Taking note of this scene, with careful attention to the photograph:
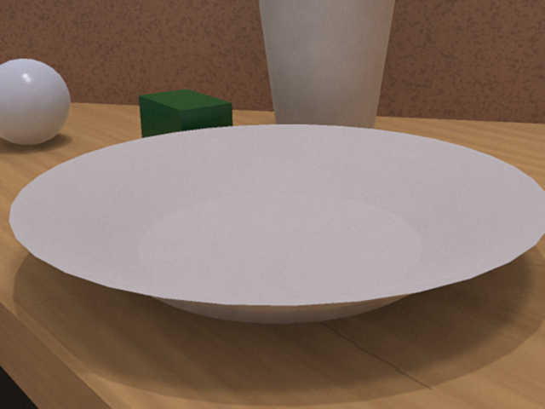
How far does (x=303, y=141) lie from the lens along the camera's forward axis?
0.29m

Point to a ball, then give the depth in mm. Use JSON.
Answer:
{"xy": [31, 101], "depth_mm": 340}

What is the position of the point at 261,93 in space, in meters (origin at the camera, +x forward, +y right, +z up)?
(0.428, -0.007, 0.067)

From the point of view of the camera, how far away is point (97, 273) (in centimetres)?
17.6

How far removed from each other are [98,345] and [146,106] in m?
0.17

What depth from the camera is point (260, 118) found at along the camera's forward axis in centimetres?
41.5

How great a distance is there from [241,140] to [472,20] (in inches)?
6.57

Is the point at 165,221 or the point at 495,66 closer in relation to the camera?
the point at 165,221

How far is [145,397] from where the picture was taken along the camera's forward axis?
0.519 ft

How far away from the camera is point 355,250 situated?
22.3cm

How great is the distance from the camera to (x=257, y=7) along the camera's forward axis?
412 millimetres

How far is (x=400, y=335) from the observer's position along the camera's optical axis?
0.18 meters

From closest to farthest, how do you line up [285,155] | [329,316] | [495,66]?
[329,316] < [285,155] < [495,66]

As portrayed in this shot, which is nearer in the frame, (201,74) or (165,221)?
(165,221)

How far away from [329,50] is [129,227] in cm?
12.7

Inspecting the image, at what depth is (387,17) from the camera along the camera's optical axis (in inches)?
12.58

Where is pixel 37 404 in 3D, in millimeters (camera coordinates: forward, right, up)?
(202, -66, -56)

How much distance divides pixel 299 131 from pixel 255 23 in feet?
0.46
